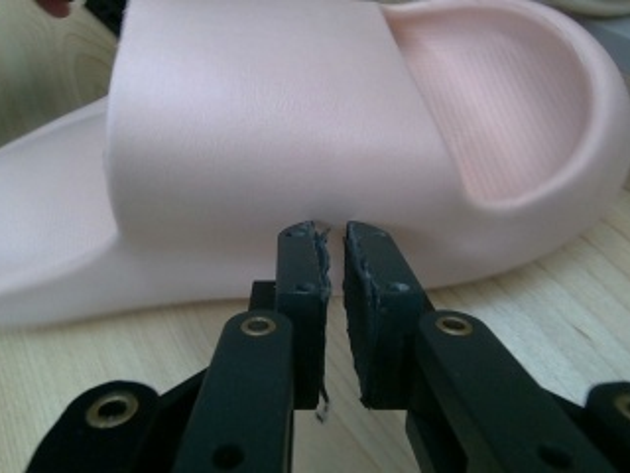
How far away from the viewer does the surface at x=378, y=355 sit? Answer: Approximately 7.8 cm.
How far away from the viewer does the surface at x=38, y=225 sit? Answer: Approximately 17.4 cm.
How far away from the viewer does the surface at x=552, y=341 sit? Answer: Approximately 12.4 cm.
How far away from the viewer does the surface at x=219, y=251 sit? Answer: Approximately 12.3 cm.
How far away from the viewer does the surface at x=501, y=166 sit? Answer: Approximately 12.5 cm.
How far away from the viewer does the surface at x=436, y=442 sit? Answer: Approximately 6.8 cm.
